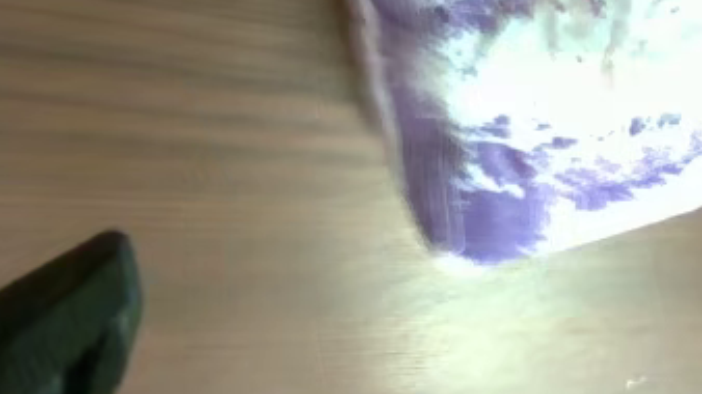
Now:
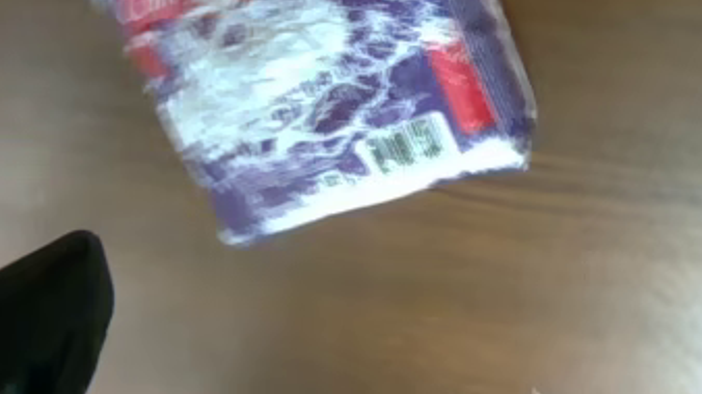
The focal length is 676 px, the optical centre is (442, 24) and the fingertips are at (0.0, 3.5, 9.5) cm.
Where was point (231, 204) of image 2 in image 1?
[511, 212]
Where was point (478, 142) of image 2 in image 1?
out of view
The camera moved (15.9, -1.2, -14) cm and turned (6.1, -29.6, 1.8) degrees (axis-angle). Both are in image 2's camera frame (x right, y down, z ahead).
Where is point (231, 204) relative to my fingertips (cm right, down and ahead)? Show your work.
Same point in image 1: (511, 212)
Lens distortion: small
Without the rotation = (511, 212) rotated by (-6.1, 29.6, -1.8) degrees = (946, 338)
Disparity in x = 946 − 231 = 715 px
Pixels from centre = 946 − 442 = 504 px
Depth = (focal length × move right − pixels from centre × move ahead) / disparity = (676 × 15.9 − 504 × (-14)) / 715 = (10748.4 − (-7056)) / 715 = 17804.4 / 715 = 24.9 cm
Right of the camera = (x − centre x) × depth / focal length = (231 − 442) × 24.9 / 676 = -7.8 cm
Down from the camera = (y − centre y) × depth / focal length = (204 − 24) × 24.9 / 676 = 6.6 cm
From the fingertips = (right, down, depth) − fingertips = (-7.8, 6.6, 24.9) − (0.0, 3.5, 9.5) = (-7.8, 3.1, 15.4) cm
Between the fingers? no
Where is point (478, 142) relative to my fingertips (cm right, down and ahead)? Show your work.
Same point in image 1: out of view, so can't triangulate
Depth ≈ 22.8 cm
Right of the camera = (x − centre x) × depth / focal length = (478 − 442) × 22.8 / 676 = 1.2 cm
Down from the camera = (y − centre y) × depth / focal length = (142 − 24) × 22.8 / 676 = 4.0 cm
From the fingertips = (right, down, depth) − fingertips = (1.2, 4.0, 22.8) − (0.0, 3.5, 9.5) = (1.2, 0.5, 13.3) cm
Between the fingers? no
